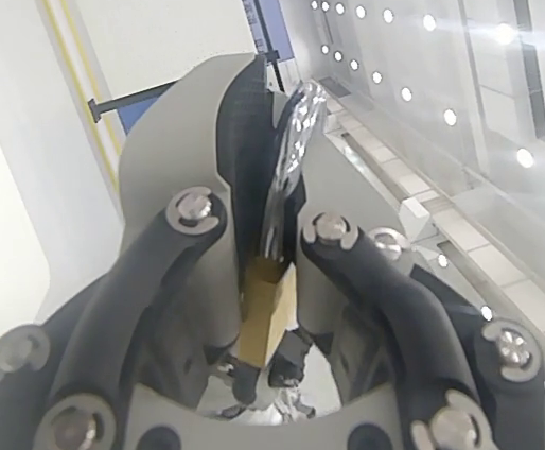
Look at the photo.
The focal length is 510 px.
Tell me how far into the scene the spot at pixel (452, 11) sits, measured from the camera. 23.2 feet
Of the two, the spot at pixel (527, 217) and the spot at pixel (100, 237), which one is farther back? the spot at pixel (527, 217)
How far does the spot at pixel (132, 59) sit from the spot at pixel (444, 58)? 20.2 feet
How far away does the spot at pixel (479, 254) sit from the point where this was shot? 27.1 feet
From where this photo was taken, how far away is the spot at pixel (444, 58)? 25.2 feet
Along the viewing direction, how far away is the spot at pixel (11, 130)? 6.7 feet
